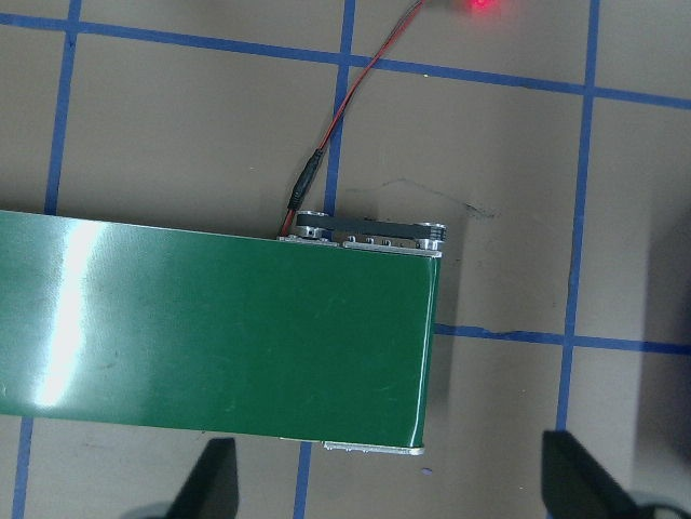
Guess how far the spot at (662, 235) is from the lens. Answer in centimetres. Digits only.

48.0

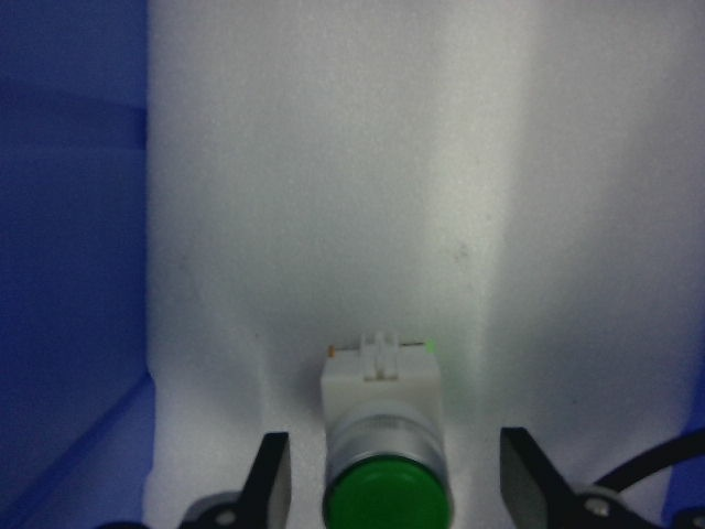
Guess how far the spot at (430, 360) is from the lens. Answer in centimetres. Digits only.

16.6

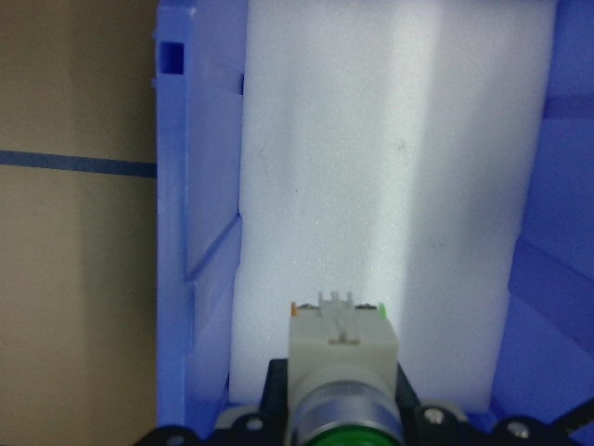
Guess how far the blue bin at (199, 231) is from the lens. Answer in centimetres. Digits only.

20.1

